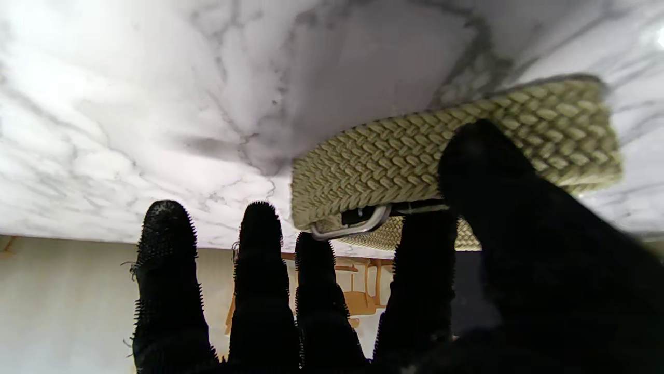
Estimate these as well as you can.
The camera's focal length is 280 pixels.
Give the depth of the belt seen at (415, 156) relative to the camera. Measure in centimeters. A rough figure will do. From where the picture was taken, the belt seen at (415, 156) is about 9 cm away.
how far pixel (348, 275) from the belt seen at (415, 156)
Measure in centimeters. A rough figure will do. A string stretched from pixel (348, 275) to the belt seen at (415, 156) would measure 68 cm.
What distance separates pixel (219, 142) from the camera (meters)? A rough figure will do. The depth of pixel (219, 142) is 0.13 m.
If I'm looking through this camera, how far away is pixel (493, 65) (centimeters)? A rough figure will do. Looking through the camera, pixel (493, 65) is about 8 cm away.
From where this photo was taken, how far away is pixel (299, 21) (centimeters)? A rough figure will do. Pixel (299, 21) appears at a camera distance of 7 cm.
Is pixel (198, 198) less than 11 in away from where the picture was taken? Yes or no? Yes
